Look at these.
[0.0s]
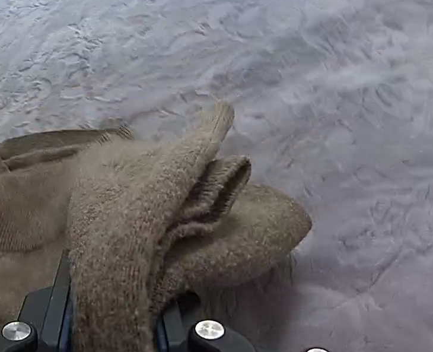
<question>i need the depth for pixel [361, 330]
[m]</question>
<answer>0.162 meters</answer>
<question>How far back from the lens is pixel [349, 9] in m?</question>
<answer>0.276 meters</answer>
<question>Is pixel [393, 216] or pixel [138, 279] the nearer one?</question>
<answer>Pixel [138, 279]</answer>
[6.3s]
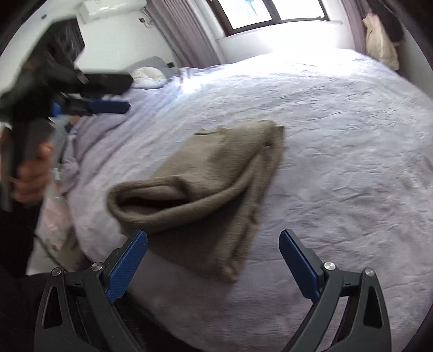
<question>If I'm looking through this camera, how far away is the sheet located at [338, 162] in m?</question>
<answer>0.174 meters</answer>
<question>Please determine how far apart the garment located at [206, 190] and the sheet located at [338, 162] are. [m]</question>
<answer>0.179 meters</answer>
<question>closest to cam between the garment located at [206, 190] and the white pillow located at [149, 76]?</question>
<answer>The garment</answer>
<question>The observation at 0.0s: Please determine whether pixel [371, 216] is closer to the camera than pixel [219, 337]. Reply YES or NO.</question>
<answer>NO</answer>
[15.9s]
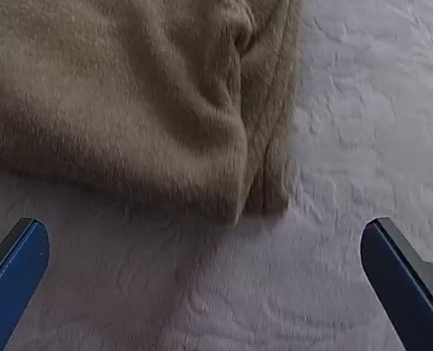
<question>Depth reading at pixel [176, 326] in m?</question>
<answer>0.165 meters</answer>
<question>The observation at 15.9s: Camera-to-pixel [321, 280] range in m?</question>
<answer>0.171 meters</answer>
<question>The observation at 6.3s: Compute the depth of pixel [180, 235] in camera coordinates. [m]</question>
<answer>0.189 meters</answer>
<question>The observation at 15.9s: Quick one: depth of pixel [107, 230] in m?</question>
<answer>0.183 meters</answer>
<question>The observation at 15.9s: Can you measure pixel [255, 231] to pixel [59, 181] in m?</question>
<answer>0.103 meters</answer>
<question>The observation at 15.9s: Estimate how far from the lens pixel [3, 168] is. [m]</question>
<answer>0.195 meters</answer>
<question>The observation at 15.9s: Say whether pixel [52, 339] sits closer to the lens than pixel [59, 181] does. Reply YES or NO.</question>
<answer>YES</answer>
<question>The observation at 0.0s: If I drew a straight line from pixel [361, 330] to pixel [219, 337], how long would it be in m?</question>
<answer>0.119 meters</answer>
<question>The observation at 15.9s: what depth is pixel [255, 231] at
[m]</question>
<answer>0.181 meters</answer>
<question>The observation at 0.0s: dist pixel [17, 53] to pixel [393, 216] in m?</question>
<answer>0.454 meters</answer>
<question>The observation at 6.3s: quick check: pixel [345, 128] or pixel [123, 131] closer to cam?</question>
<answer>Pixel [345, 128]</answer>
